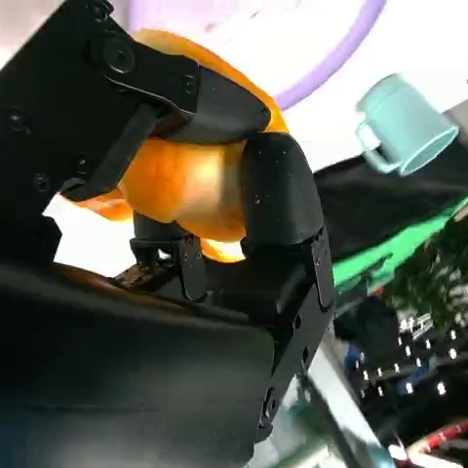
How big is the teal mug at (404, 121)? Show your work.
Real span ≈ 9.2 cm
Edge pixels: (368, 162), (425, 99)
Span in the image = √((425 − 368)² + (162 − 99)²) = 85 px
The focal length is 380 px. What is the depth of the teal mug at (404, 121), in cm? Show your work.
Distance from the camera = focal length × real span / span in the image = 380 × 9.2 / 85 = 41.1 cm
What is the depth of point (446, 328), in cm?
416.8
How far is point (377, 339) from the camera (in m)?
3.021
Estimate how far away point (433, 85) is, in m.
0.524
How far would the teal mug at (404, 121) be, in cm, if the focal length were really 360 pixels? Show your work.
Distance from the camera = focal length × real span / span in the image = 360 × 9.2 / 85 = 39.0 cm
